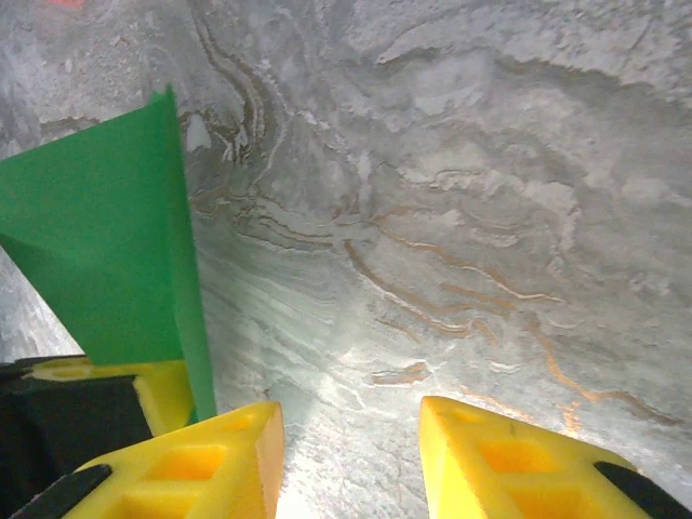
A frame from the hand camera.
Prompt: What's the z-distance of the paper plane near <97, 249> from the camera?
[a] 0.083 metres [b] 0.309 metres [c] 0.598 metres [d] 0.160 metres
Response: d

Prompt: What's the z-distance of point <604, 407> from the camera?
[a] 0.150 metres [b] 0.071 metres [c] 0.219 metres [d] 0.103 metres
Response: d

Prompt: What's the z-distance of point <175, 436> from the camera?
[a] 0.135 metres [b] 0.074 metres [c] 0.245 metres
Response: b

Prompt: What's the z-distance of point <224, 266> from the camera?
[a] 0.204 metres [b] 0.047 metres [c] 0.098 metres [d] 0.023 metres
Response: a

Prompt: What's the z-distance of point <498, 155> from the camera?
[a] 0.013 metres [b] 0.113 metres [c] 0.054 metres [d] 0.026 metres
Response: b

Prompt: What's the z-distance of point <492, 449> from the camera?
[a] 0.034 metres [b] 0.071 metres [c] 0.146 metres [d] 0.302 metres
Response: b

